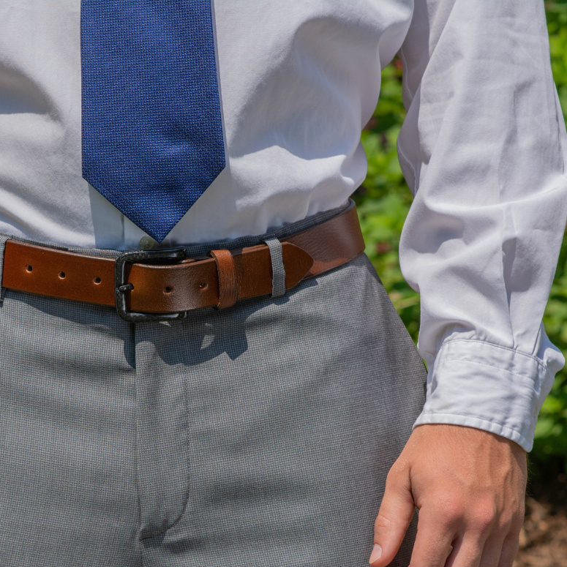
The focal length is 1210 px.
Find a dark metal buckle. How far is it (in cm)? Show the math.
Location: (129, 287)
Opposite edges: (126, 320), (154, 249)
Apparent size = sqrt((154 - 126)**2 + (320 - 249)**2) = 76 px
Real size ~ 5.5 cm
Distance from the camera = focal length * real size / apparent size = 1210 * 5.5 / 76 = 87.6 cm
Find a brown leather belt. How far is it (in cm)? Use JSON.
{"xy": [136, 268], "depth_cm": 87.1}
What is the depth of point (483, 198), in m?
0.90
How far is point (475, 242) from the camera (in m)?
0.90
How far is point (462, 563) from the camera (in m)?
0.88
